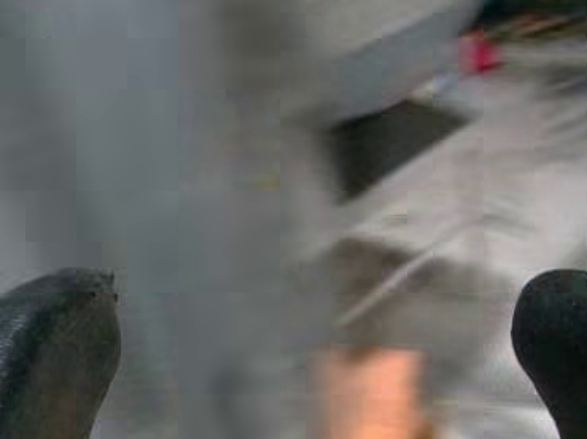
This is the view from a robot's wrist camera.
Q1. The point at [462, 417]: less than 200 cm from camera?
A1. Yes.

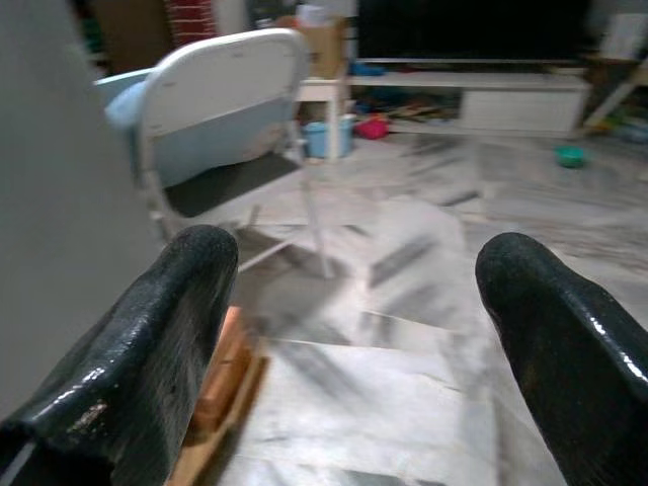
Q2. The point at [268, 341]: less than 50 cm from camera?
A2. No.

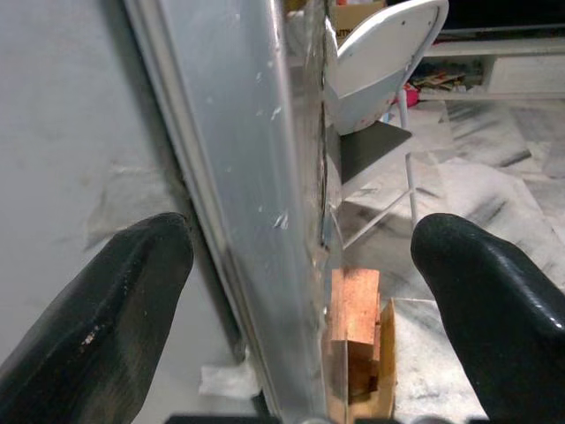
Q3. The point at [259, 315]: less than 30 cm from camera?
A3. Yes.

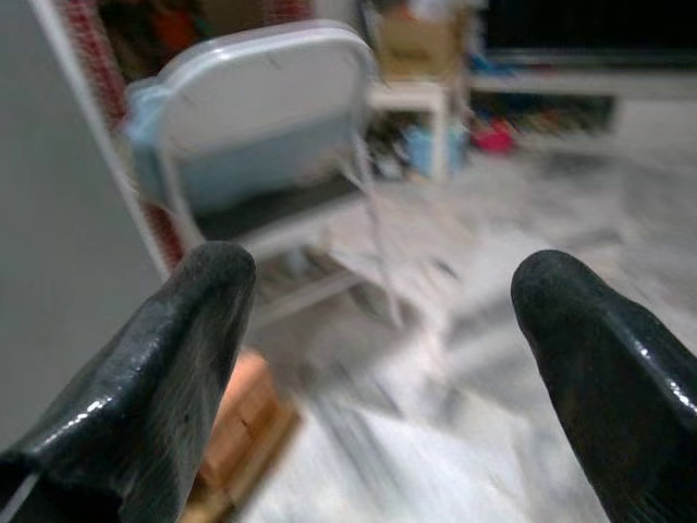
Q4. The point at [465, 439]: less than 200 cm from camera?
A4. Yes.

